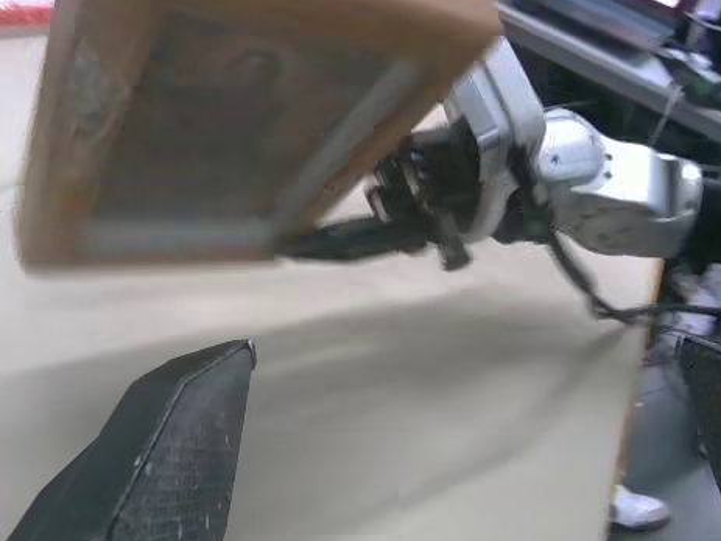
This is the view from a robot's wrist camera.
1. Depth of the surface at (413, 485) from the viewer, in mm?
Looks like 280 mm.
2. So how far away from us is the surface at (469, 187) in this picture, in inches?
It's roughly 10.8 in from the lens.
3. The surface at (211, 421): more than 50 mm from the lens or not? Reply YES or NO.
YES.
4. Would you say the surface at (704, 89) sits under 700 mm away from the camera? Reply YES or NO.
NO.
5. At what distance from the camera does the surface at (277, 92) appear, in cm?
Roughly 19.2 cm.
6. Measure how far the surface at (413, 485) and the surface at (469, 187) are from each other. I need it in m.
Approximately 0.139 m.
